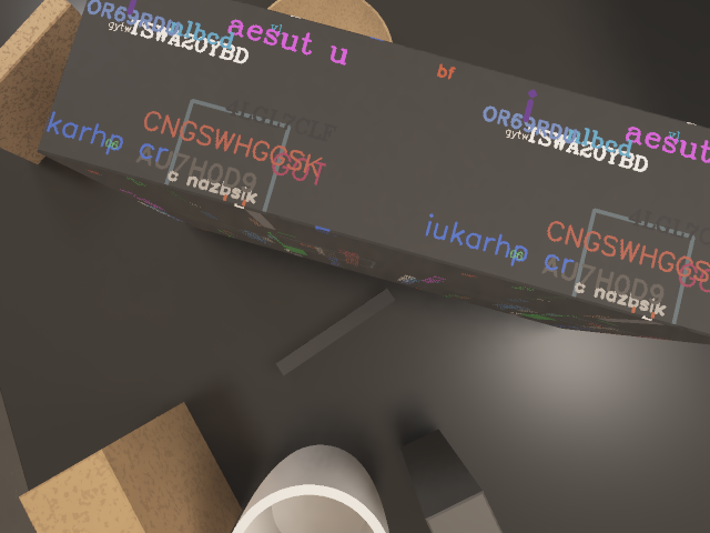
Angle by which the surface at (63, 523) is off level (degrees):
0 degrees
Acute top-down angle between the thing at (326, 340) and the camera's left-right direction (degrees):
34 degrees
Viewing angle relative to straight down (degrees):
4 degrees
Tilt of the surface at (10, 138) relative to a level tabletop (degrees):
90 degrees
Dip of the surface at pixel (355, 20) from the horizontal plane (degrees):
46 degrees
